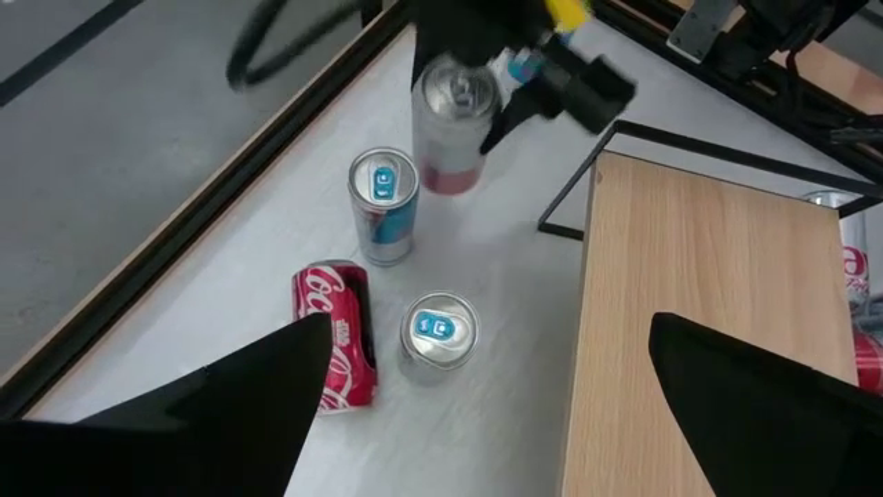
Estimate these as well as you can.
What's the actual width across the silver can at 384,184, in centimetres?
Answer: 4.6 cm
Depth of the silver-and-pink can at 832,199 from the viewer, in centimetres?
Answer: 34.6 cm
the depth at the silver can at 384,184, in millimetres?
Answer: 322 mm
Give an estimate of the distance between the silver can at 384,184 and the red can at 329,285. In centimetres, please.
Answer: 9.8 cm
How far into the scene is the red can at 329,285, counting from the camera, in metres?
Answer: 0.361 m
